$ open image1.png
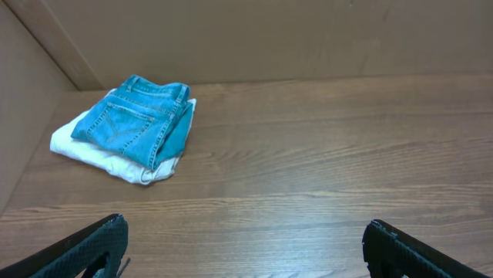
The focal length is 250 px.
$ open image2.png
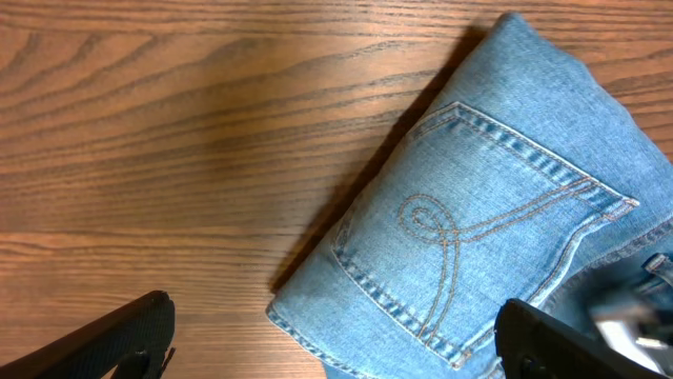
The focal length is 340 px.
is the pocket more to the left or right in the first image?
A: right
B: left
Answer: B
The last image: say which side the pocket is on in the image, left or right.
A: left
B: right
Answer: B
